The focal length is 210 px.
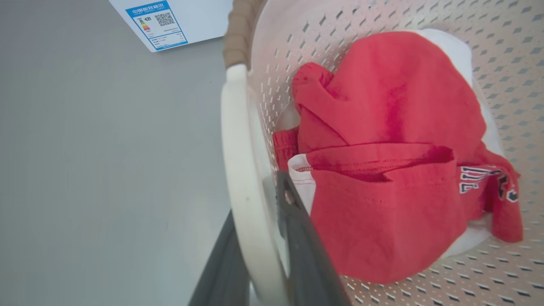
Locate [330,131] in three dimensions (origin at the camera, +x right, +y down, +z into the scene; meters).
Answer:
(0.048, -0.011, 0.163)

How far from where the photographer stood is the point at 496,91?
19.8 centimetres

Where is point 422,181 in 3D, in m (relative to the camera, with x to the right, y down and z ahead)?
(0.117, 0.028, 0.154)

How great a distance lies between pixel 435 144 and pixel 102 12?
2.365 ft

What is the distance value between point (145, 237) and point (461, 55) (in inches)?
21.23

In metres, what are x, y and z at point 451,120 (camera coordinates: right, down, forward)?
(0.161, -0.022, 0.178)

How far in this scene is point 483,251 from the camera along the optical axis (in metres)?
0.173

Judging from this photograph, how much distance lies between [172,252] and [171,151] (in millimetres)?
194

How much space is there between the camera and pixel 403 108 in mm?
173

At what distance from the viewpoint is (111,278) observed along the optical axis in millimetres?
378

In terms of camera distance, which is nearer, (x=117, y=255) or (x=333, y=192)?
(x=333, y=192)

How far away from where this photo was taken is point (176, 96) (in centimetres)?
44.5

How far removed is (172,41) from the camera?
1.408 feet

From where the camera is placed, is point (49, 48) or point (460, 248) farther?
point (49, 48)

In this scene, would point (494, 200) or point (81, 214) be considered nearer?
point (494, 200)

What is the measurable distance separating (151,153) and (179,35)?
0.249m

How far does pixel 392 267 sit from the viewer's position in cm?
14.4

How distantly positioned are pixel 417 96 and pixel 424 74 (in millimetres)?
19

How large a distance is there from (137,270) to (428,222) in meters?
0.476

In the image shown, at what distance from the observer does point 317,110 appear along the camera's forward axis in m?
0.162

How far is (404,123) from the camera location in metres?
0.173
